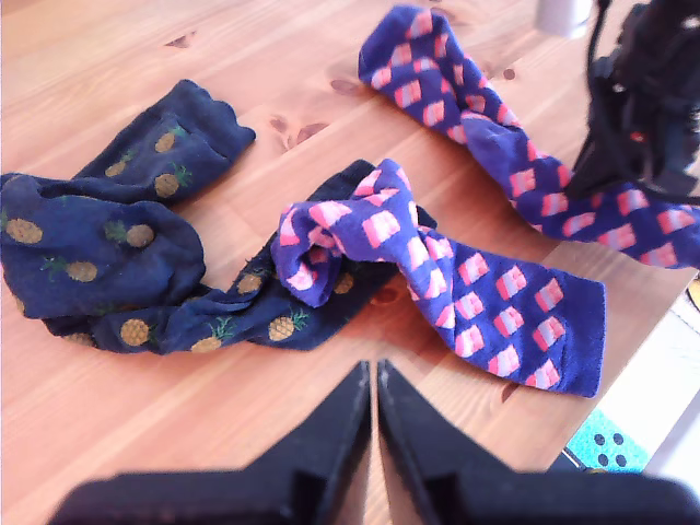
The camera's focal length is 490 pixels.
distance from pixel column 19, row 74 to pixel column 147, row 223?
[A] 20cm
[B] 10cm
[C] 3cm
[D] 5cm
[A]
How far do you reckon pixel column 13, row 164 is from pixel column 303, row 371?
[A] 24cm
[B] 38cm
[A]
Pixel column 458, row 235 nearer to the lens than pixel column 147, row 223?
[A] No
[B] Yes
[A]
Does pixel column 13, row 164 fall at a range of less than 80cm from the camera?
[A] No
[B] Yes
[B]
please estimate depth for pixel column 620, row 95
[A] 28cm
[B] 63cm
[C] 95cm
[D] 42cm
[A]
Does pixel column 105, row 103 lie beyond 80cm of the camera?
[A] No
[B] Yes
[A]
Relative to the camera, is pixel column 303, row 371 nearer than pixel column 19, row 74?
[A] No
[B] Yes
[B]
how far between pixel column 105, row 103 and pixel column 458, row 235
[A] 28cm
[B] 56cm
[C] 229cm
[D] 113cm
[A]
